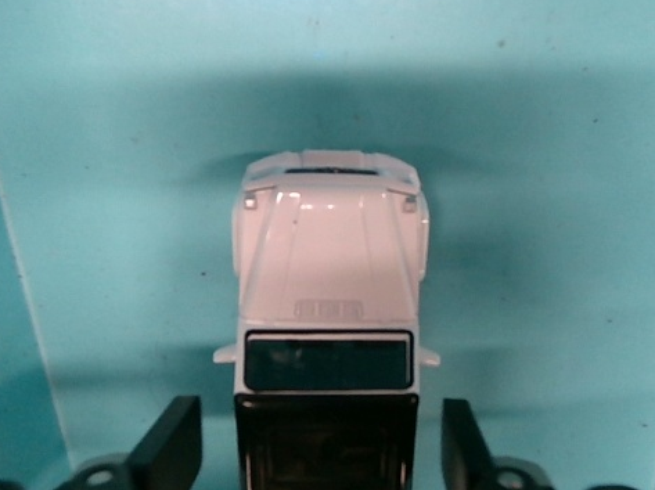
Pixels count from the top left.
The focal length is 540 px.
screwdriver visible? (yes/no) no
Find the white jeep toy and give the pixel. (330, 296)
